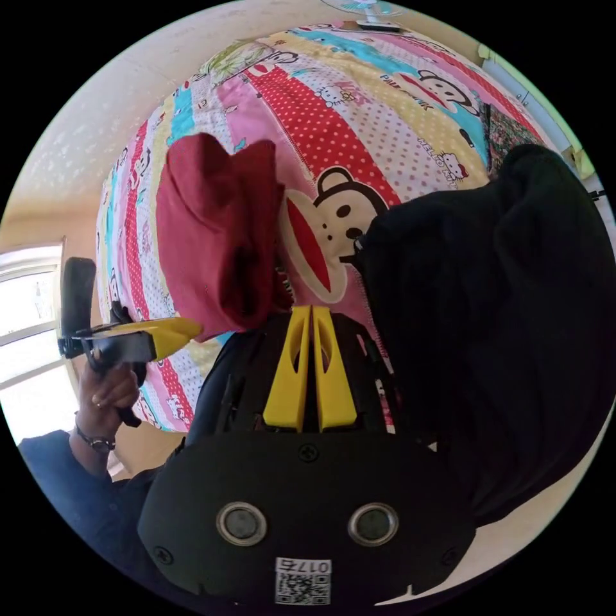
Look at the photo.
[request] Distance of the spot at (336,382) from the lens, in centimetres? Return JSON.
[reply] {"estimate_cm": 7.2}
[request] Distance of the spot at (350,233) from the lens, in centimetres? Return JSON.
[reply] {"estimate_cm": 23.8}
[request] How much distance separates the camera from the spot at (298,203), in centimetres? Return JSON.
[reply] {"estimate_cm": 24.9}
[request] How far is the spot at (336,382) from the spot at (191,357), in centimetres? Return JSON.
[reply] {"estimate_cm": 42.7}
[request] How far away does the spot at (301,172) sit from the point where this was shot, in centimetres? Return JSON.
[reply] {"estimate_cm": 23.9}
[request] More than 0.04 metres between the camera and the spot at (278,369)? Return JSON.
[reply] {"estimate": true}
